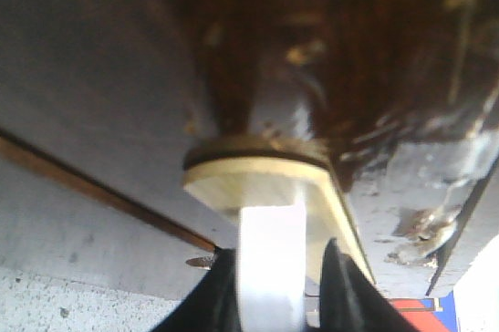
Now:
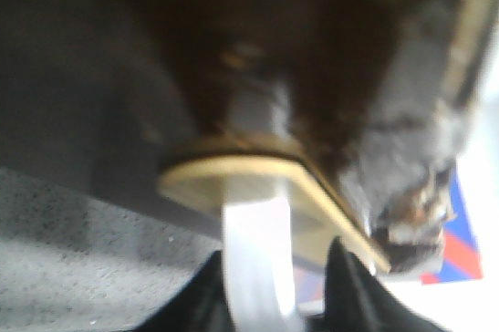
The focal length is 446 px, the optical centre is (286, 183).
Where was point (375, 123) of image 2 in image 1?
moved
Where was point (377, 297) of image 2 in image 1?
on the gripper
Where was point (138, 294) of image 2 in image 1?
out of view
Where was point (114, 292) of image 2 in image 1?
out of view
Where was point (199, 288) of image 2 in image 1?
on the gripper
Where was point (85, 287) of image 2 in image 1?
out of view
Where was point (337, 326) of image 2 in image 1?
on the gripper
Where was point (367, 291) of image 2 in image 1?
on the gripper
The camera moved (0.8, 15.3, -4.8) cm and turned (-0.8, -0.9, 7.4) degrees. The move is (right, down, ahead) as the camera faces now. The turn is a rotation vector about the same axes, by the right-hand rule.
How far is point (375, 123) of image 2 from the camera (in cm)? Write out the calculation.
Same point in image 1: it moved, so can't triangulate
Estimated depth ~ 7.1 cm
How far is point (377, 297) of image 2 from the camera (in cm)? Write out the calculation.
Same point in image 1: it moves with the camera, so can't triangulate
Estimated depth ~ 9.2 cm
